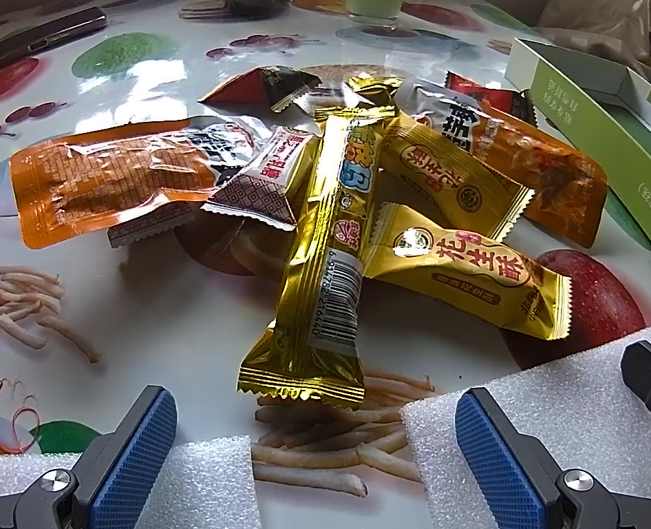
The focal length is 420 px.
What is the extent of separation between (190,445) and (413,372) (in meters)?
0.072

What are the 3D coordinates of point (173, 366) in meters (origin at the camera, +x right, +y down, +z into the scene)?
(-0.048, 0.032, 0.125)

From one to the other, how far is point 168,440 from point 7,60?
386 millimetres

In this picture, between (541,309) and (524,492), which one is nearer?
(524,492)

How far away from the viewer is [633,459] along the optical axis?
107mm

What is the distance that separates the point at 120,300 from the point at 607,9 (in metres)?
0.892

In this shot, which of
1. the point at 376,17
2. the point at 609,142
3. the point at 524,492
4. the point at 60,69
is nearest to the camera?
the point at 524,492

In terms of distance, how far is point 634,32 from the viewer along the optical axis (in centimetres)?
52.2

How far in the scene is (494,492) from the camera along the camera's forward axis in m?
0.083

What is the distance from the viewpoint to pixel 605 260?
0.570ft

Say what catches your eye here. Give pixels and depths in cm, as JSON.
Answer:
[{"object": "overlapping snack packets", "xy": [336, 205], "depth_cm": 13.9}]

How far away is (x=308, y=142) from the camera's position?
167 mm

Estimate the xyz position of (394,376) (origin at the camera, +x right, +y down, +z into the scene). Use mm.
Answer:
(22, 35, 130)

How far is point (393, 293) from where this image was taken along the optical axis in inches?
5.89

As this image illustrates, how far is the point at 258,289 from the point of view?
0.479 feet

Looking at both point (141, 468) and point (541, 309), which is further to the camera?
point (541, 309)

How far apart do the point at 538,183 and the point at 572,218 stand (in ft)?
0.078

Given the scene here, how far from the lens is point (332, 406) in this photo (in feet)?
0.398
